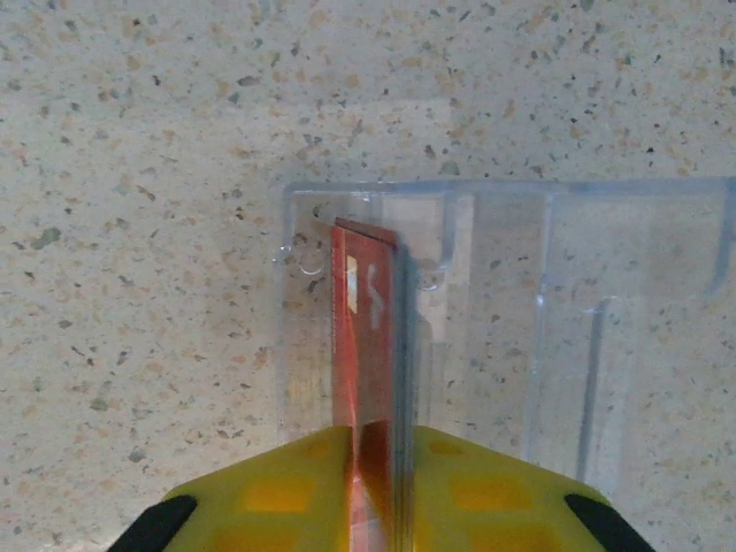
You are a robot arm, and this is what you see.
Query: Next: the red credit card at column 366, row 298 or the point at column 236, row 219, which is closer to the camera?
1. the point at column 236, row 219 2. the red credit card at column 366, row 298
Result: 2.
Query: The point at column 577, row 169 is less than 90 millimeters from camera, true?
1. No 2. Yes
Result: 1.
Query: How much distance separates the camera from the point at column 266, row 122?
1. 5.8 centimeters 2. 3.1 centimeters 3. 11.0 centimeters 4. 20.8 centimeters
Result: 3.
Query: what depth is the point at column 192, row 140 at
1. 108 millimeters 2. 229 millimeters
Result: 1.
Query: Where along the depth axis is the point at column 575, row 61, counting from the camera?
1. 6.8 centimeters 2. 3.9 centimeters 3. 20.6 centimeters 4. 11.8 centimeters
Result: 4.
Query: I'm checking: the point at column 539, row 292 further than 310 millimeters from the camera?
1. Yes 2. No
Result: 2.
